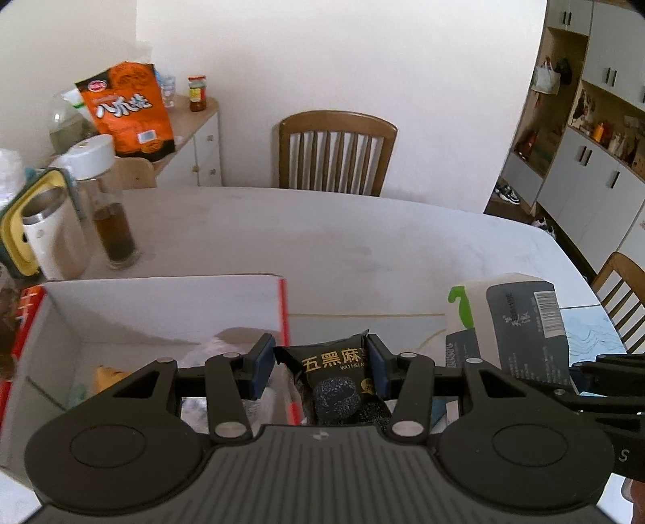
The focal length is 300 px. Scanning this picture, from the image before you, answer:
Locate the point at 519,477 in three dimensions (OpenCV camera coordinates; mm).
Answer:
(37, 38, 36)

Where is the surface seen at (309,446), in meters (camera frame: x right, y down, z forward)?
(-0.002, 0.035, 0.053)

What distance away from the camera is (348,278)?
1.438 ft

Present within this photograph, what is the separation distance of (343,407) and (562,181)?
2.73 meters

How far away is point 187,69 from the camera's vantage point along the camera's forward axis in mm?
869

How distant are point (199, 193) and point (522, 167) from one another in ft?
9.63

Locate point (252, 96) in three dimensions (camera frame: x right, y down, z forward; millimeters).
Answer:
(-250, -646, 983)

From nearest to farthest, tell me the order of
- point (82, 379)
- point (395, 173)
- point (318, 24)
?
point (82, 379) < point (318, 24) < point (395, 173)

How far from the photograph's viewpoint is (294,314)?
0.38m

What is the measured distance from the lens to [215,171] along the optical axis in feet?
3.40

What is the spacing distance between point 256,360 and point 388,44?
1160 mm

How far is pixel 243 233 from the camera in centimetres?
48.7

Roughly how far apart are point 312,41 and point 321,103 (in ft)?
0.83

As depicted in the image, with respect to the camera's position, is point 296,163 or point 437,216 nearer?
point 437,216

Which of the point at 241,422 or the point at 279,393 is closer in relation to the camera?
the point at 241,422

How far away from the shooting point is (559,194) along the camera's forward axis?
186.5 cm

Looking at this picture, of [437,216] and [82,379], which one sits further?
[437,216]

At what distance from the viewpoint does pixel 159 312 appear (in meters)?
0.28

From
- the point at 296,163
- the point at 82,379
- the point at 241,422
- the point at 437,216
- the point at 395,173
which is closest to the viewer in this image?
the point at 241,422

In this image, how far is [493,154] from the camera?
1.16m

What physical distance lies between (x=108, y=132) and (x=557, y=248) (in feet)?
3.60

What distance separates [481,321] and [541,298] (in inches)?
1.73

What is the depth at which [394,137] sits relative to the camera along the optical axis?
3.433 ft
